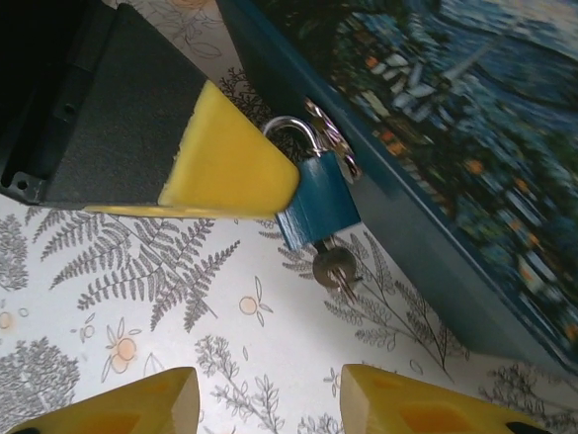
Projected onto the approach axis, the distance from the fingertips to the small teal-blue metal padlock at (320, 203) comes to 4.2 centimetres.
The gripper is lined up with the small teal-blue metal padlock at (320, 203) once it moves 1.6 centimetres right and 3.0 centimetres up.
Measured in the wrist cam image, the blue-and-yellow painted square box at (459, 148)'s vertical distance from the end effector's aim line is 5.3 centimetres up.
The side offset from the fingertips to the blue-and-yellow painted square box at (459, 148) works out to 4.3 centimetres right.
